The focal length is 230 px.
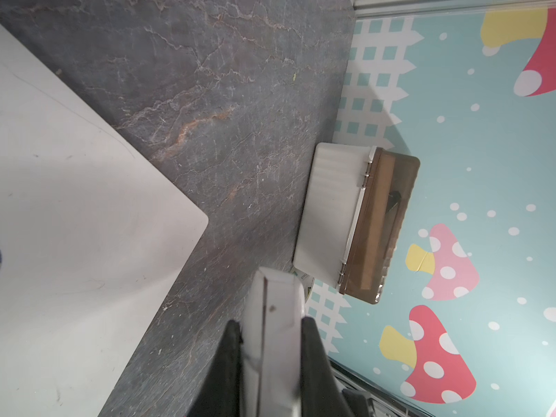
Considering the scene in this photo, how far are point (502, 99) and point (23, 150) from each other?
776mm

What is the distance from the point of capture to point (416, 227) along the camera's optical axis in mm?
648

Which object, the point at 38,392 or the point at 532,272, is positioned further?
the point at 532,272

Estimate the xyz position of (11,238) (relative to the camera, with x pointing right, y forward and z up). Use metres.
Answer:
(-0.158, 0.130, -0.016)

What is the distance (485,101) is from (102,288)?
2.497ft

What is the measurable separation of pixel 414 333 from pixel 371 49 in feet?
2.458

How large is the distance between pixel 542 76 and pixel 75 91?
2.557 feet

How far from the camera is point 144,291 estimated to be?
232 mm

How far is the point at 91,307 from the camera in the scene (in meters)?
0.189

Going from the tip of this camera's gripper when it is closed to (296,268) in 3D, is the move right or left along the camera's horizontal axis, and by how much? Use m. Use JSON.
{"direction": "right", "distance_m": 0.054}

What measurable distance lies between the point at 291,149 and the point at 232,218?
0.190 meters

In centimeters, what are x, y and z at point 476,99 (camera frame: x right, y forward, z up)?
(45.0, 54.8, 23.3)

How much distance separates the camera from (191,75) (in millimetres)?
222

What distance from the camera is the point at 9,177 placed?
123mm

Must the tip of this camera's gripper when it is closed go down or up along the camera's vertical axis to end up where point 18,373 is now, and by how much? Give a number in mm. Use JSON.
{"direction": "down", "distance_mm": 58}

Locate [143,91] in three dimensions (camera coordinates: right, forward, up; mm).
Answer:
(-112, 186, 91)

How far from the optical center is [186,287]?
290 mm

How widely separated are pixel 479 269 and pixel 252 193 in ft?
1.966

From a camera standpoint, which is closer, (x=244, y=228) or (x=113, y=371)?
(x=113, y=371)

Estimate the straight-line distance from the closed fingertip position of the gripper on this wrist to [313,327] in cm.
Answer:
2.1

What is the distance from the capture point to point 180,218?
0.238 m

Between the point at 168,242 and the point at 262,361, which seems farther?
the point at 168,242

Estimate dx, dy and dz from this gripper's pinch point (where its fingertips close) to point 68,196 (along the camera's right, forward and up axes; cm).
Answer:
(-13.7, 5.4, 5.5)

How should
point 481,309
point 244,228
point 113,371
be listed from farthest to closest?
point 481,309
point 244,228
point 113,371

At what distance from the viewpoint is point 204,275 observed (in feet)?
1.040

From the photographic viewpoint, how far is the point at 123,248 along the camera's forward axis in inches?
7.62

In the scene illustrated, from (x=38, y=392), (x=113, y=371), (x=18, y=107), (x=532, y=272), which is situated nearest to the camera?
(x=18, y=107)
